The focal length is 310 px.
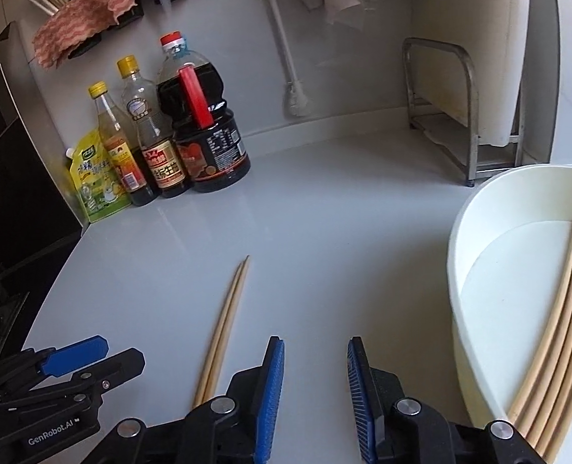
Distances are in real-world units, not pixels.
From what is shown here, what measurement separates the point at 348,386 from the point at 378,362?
2.8cm

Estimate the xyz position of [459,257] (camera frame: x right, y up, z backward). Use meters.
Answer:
(0.098, -0.012, -0.155)

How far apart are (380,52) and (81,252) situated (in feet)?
2.04

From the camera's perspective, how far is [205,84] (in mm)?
400

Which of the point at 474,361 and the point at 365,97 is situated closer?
the point at 474,361

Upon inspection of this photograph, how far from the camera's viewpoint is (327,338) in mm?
222

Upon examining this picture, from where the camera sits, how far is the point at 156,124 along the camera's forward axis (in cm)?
44.8

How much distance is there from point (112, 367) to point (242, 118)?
45.8 cm

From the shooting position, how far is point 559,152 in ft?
0.81

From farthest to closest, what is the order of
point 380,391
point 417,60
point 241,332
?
point 417,60 → point 241,332 → point 380,391

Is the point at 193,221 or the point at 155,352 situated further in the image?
the point at 193,221

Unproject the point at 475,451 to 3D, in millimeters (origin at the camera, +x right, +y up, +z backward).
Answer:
(48, -55, -53)

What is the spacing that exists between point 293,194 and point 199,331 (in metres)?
0.22

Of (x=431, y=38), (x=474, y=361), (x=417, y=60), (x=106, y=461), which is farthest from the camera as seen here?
(x=417, y=60)

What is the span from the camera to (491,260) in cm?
20.2

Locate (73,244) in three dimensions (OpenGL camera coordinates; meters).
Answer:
(-0.441, -0.008, -0.529)

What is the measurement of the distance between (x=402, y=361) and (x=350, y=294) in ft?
0.25

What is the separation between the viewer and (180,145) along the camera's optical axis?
1.434 feet

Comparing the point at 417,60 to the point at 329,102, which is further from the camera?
the point at 329,102

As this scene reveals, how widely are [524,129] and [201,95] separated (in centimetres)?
42.0

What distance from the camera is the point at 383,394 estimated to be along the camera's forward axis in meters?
0.08

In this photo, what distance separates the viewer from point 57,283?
0.43 m

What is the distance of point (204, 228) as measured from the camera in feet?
1.31
